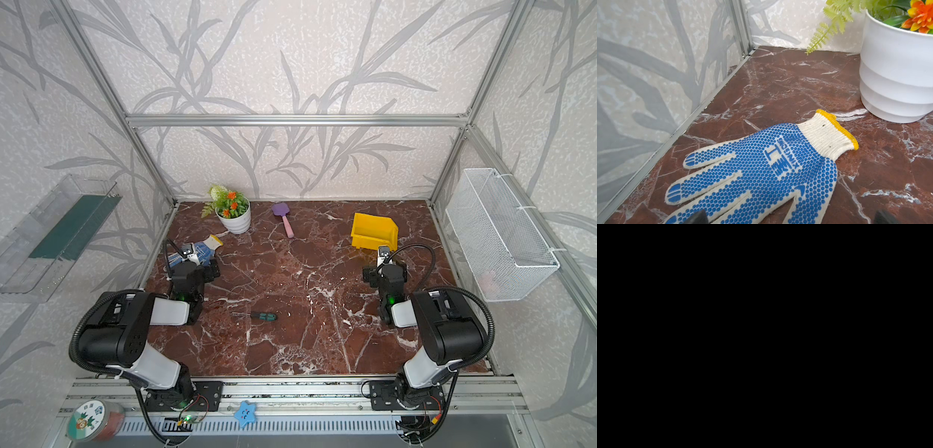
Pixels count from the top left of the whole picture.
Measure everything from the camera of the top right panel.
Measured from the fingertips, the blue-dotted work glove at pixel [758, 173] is 107 millimetres away.
